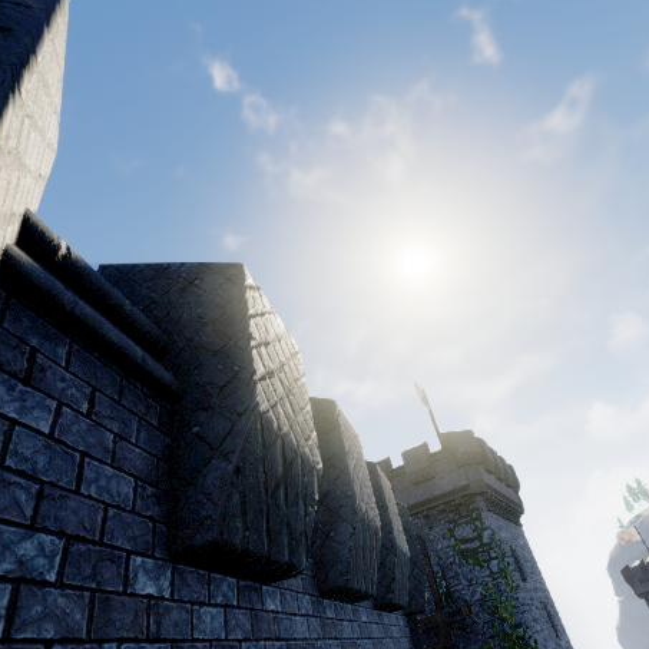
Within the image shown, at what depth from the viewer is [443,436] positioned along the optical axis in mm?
27243

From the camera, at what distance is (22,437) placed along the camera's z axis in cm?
172

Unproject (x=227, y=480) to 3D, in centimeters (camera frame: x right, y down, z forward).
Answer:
(-49, 78, 247)

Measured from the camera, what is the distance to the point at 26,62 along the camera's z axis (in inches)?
55.5

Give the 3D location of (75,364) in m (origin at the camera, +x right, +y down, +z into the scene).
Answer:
(-1.10, 0.17, 2.09)

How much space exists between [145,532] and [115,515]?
0.76ft

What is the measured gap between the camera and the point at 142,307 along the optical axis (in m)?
3.32

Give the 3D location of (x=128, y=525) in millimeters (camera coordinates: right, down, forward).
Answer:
(-862, 869, 2157)

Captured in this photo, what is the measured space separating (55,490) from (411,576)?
348 inches

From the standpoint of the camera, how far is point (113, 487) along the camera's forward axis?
2.13 metres

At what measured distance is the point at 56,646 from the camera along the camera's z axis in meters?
1.65

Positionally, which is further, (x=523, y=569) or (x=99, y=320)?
(x=523, y=569)

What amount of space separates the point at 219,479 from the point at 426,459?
84.7ft

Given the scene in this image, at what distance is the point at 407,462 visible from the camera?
89.0ft

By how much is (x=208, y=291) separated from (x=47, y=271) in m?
1.17

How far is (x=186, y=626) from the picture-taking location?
7.82 feet

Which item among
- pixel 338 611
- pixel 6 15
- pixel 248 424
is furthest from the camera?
pixel 338 611

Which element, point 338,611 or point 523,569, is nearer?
point 338,611

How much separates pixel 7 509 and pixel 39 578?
0.26 meters

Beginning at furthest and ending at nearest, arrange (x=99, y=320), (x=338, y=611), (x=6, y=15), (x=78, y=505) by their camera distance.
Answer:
(x=338, y=611) > (x=99, y=320) > (x=78, y=505) > (x=6, y=15)

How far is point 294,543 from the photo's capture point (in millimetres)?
3226

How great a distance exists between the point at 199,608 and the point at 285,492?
0.77 m
